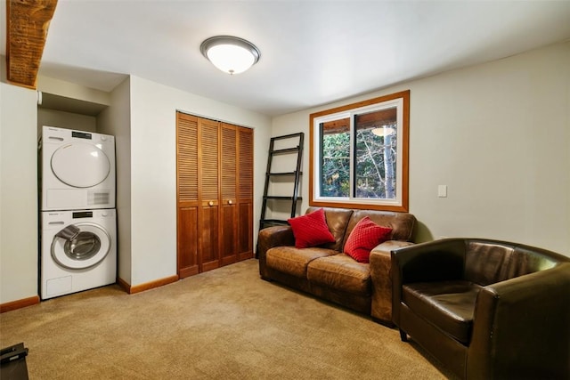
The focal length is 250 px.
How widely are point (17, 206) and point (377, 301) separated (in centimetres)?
341

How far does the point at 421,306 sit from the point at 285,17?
2.16 m

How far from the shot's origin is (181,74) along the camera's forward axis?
8.68ft

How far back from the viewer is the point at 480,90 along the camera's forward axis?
2.36 m

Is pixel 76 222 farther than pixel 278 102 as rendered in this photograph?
No

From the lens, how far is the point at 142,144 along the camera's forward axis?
9.08 ft

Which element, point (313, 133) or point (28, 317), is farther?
point (313, 133)

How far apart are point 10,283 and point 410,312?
3.48 m

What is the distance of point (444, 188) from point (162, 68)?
3.13 meters

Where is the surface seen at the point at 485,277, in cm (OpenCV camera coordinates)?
(152, 66, 188)

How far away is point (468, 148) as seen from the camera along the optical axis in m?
2.42

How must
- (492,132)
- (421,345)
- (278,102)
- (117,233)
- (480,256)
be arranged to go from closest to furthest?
(421,345) → (480,256) → (492,132) → (117,233) → (278,102)

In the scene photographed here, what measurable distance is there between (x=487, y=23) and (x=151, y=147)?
10.7 ft

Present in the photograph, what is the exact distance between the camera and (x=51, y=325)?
2.04m

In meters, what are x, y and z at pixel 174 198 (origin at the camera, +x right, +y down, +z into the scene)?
(-1.36, 0.10, 3.05)

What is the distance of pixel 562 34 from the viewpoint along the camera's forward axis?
75.6 inches

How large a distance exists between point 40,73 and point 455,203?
4.55 meters

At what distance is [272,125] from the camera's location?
430 centimetres

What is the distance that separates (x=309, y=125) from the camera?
12.3 ft

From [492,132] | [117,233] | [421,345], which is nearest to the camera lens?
[421,345]

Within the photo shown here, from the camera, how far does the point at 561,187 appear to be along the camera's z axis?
78.6 inches

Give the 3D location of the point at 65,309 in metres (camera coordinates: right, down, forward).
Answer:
(-2.05, 1.11, 2.32)
